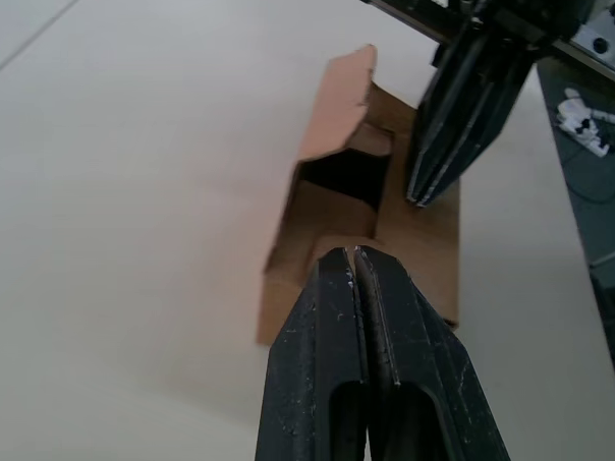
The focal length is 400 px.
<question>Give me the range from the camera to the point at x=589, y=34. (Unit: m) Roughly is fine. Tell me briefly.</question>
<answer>Somewhere near 0.15m.</answer>
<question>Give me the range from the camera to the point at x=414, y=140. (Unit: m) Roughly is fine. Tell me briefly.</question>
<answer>Somewhere near 0.15m.</answer>
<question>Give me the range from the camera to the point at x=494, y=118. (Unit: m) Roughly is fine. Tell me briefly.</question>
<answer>Somewhere near 0.14m.</answer>
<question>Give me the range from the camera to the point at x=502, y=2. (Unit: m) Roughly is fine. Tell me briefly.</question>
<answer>Somewhere near 0.15m.</answer>
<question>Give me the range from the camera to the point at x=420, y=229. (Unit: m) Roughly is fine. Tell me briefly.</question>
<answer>Somewhere near 0.15m.</answer>
